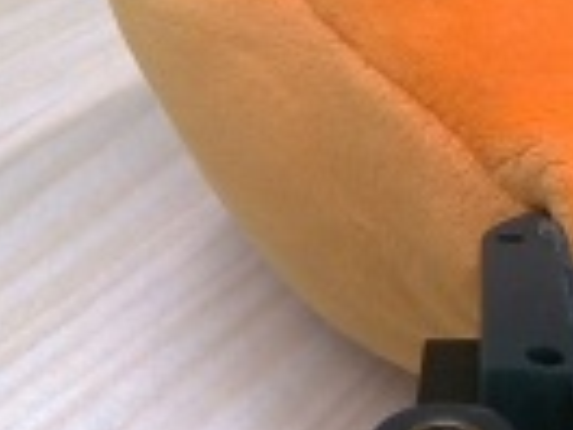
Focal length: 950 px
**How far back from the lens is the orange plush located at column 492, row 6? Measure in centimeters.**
12.4

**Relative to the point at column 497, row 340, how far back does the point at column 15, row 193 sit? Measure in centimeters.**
13.5

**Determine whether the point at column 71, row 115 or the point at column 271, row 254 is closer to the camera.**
point at column 271, row 254

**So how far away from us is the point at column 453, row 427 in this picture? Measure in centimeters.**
7.3

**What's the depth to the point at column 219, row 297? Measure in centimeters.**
19.0

